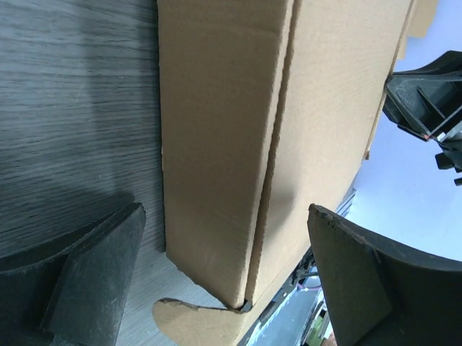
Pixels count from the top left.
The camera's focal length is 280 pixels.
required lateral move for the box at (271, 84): right
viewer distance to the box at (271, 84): 95 mm
